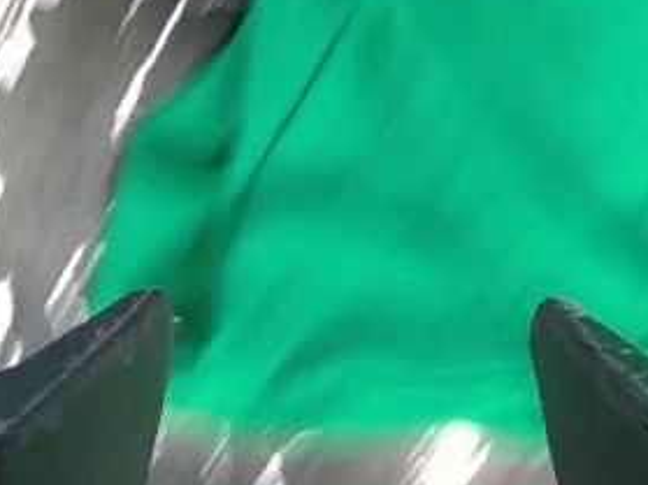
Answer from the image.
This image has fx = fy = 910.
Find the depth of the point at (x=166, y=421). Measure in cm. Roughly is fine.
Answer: Approximately 33 cm.
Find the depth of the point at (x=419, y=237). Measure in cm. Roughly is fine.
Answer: Approximately 30 cm.
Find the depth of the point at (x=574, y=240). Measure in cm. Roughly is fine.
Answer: Approximately 32 cm.
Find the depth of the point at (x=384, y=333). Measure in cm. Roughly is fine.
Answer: Approximately 30 cm.
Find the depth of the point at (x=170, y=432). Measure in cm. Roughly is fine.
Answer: Approximately 32 cm.
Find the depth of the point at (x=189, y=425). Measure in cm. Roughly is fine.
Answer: Approximately 33 cm.
